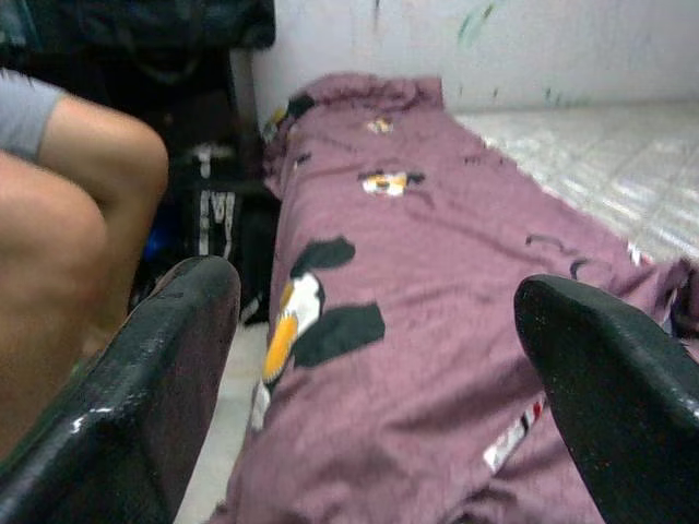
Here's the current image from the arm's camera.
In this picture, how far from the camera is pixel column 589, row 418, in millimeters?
~76 mm

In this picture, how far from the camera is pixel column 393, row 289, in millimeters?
~496 mm

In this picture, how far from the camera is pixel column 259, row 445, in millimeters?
~375 mm

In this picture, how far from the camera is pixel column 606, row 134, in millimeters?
~1203 mm

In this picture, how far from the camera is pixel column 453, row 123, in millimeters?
~1249 mm

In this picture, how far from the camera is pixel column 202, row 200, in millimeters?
~1141 mm

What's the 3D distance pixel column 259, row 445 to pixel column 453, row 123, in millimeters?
~1092 mm

